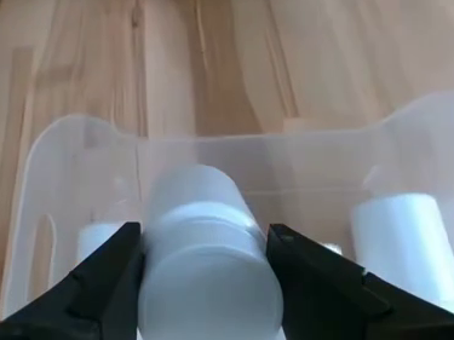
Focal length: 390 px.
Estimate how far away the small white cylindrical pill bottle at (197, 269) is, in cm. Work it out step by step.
Physical size ≈ 2.9 cm
Edge pixels: (144, 269), (271, 269)
Size in pixels = 271 - 144 = 127 px
Depth = focal length · physical size / size in pixels = 390 · 2.9 / 127 = 8.9 cm
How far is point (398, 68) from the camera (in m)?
0.266
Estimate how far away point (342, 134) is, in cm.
24.8
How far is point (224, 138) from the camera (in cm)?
25.4
